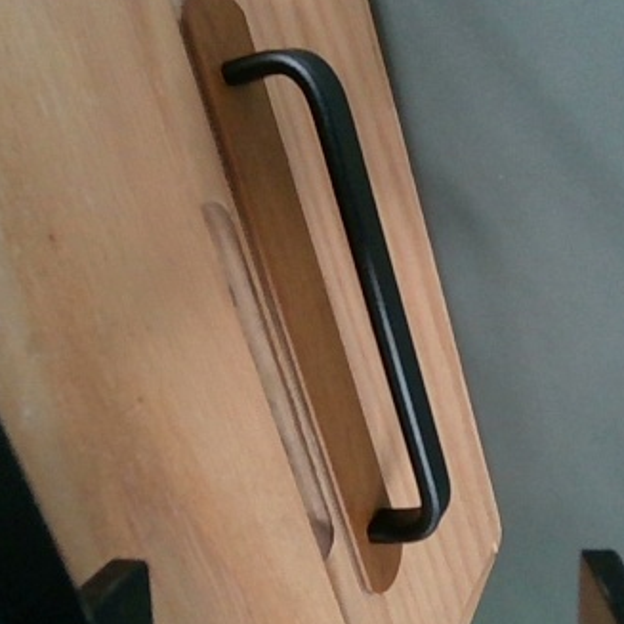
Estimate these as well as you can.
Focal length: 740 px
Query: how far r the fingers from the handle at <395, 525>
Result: My estimate: 10.4 cm.
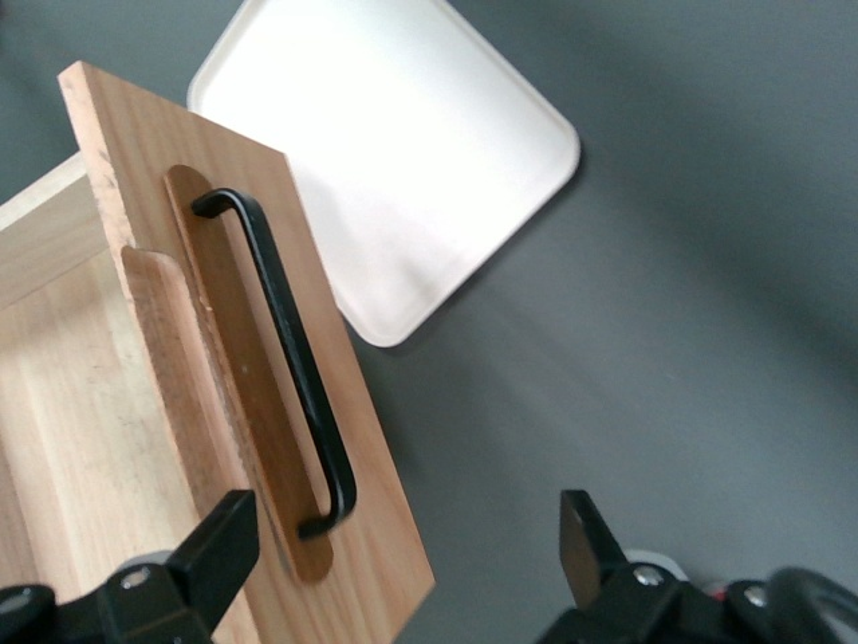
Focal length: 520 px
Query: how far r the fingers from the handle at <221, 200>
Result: My estimate: 16.1 cm.
